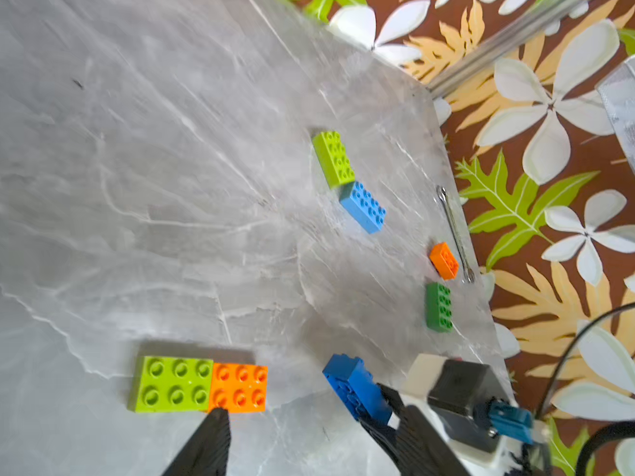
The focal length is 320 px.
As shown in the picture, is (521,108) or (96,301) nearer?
(96,301)

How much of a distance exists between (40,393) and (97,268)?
0.075m

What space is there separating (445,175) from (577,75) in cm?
27.0

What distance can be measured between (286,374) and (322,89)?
352 mm

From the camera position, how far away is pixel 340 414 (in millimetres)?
328

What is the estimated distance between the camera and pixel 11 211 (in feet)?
0.651

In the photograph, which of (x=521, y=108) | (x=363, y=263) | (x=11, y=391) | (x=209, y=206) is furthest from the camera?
(x=521, y=108)

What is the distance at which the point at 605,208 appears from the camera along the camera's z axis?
559 millimetres

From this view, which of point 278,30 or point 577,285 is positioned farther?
point 577,285

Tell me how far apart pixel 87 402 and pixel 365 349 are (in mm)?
270

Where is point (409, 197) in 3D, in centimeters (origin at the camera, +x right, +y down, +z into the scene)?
(15.3, -6.2, 54.1)

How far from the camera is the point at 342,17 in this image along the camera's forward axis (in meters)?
0.543

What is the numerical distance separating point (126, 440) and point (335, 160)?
32.1 cm

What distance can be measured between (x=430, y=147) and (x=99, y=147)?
1.901 feet

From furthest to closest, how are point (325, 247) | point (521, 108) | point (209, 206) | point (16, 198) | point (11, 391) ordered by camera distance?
point (521, 108) → point (325, 247) → point (209, 206) → point (16, 198) → point (11, 391)

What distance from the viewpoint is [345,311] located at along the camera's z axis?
37.2 centimetres

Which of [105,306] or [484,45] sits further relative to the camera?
[484,45]

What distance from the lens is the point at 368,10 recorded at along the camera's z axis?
54.1 cm

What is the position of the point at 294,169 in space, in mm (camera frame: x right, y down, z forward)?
(-26, -74, 376)

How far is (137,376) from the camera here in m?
0.220

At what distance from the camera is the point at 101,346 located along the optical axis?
0.211m

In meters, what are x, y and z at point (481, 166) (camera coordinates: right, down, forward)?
(0.359, -0.145, 0.713)

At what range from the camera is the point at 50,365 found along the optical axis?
0.629ft
